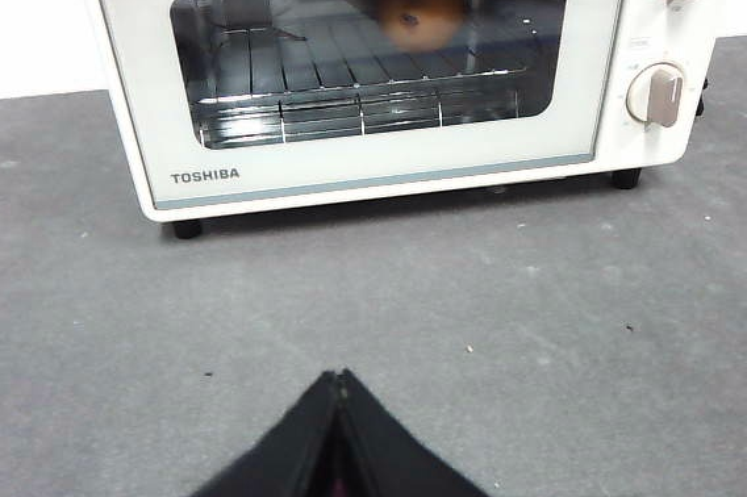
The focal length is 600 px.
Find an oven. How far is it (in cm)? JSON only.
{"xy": [379, 170], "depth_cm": 39.1}
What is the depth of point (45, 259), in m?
0.409
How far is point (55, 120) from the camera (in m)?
0.643
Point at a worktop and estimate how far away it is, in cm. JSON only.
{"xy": [104, 349], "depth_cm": 32.7}
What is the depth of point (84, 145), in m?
0.578
